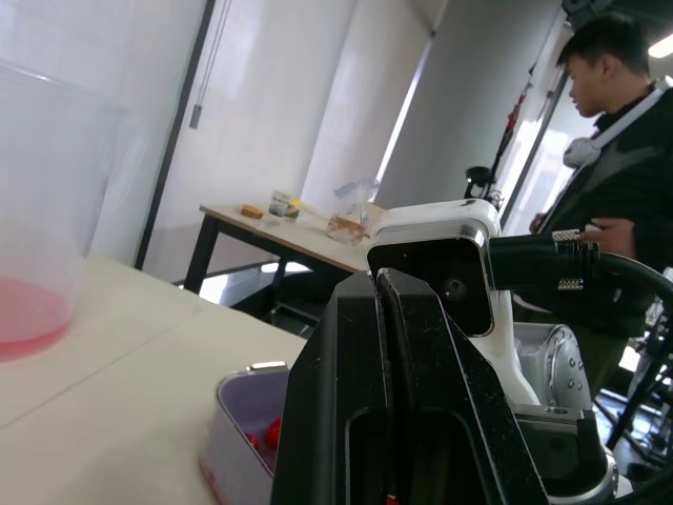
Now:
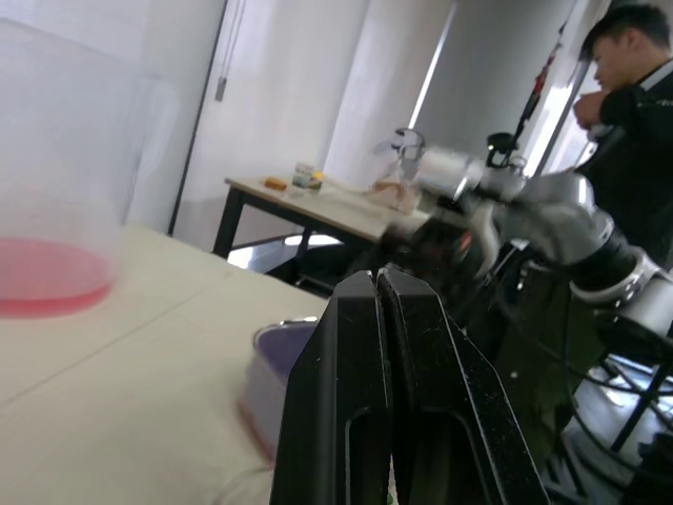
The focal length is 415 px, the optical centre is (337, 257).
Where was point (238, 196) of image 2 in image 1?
[213, 223]
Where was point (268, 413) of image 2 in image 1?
[231, 474]
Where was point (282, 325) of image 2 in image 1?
[248, 372]
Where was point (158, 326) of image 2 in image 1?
[117, 370]
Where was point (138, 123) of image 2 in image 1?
[102, 157]
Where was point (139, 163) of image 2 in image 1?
[103, 198]
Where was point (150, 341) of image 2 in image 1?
[107, 388]
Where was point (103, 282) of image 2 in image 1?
[60, 322]
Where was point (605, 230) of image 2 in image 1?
moved
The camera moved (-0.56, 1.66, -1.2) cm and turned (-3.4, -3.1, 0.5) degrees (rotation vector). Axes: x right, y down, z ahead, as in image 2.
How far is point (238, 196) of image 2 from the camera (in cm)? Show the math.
Match in image 1: (213, 223)
Lens distortion: small
With the camera's turn undone = (213, 223) rotated by (3.4, 3.1, -0.5) degrees = (236, 200)
Shift in y = 200 − 196 = 4 px, too small to triangulate
Depth by eye ≈ 130.2 cm
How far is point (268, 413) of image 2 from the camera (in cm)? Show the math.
Match in image 1: (231, 474)
Lens distortion: small
With the camera's turn undone = (231, 474) rotated by (3.4, 3.1, -0.5) degrees = (259, 442)
Shift in y = 442 − 413 = 29 px
Pixels from centre = 442 − 257 = 185 px
Depth = (focal length × move down − pixels from centre × move ahead) / shift = (415 × 1.66 − 185 × (-1.2)) / 29 = (688.9 − (-222)) / 29 = 910.9 / 29 = 31.4 cm
